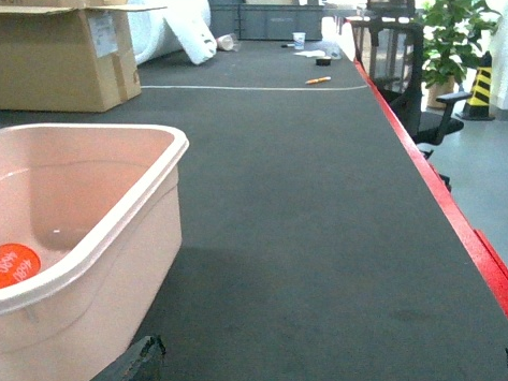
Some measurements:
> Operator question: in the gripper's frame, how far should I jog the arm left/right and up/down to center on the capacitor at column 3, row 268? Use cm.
30.0 centimetres to the left, then 16.0 centimetres down
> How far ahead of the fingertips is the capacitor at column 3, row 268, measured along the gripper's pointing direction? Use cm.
about 27.9 centimetres
